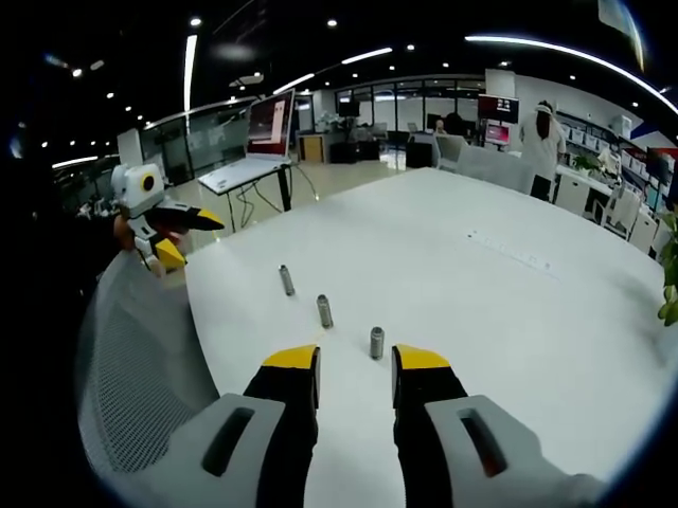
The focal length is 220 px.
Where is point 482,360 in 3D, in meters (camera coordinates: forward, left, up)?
(0.232, -0.176, -0.144)

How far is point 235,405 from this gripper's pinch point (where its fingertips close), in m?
0.085

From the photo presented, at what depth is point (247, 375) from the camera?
0.794ft

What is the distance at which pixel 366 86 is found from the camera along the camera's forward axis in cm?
462.8

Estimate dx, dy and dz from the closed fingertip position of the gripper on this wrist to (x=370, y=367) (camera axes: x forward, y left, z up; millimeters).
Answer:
(125, -23, -83)

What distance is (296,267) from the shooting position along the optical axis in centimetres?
44.4

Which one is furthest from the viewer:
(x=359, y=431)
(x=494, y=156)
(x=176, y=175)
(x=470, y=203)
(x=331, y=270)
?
(x=176, y=175)

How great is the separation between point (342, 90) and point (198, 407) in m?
6.343

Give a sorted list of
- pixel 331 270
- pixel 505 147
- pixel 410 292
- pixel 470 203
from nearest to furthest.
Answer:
pixel 410 292 < pixel 331 270 < pixel 470 203 < pixel 505 147

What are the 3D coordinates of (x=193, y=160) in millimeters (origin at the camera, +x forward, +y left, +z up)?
(4324, 3918, 2294)

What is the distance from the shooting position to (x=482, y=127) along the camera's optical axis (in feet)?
9.070

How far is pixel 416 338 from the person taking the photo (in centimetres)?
28.1

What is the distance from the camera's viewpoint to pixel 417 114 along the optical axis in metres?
4.562

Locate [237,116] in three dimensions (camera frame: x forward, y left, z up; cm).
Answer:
(438.2, 277.5, 336.3)

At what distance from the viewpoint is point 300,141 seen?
183.95 inches

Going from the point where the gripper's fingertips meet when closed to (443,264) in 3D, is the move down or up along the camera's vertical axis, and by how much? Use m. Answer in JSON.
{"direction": "up", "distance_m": 0.036}

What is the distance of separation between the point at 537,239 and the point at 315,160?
16.164 ft

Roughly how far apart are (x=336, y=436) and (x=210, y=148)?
6110 mm

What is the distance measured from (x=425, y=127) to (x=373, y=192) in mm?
4956

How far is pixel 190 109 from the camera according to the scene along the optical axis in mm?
3761

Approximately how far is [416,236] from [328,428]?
439 millimetres

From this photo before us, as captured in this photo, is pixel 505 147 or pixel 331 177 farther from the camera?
pixel 331 177

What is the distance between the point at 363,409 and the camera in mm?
203

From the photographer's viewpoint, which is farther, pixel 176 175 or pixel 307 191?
pixel 176 175

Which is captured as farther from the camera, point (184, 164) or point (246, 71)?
point (184, 164)

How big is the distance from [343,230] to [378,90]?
18.959 feet

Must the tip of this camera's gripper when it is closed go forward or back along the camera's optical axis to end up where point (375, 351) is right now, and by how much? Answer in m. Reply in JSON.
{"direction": "forward", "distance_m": 0.125}
